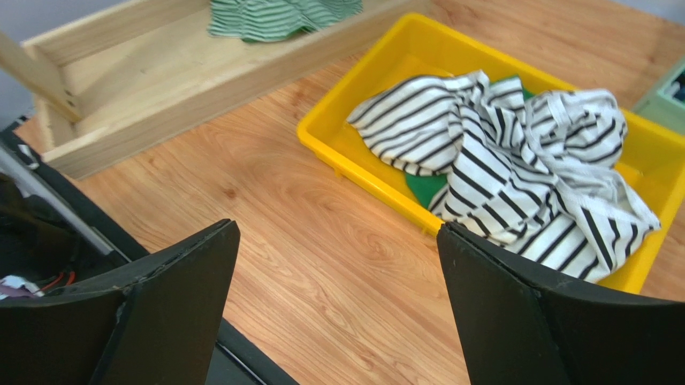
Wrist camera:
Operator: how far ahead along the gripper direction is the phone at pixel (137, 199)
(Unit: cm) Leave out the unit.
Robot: not in frame
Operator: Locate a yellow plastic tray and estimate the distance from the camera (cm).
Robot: (362, 72), 44.0 cm
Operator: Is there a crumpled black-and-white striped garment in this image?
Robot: yes
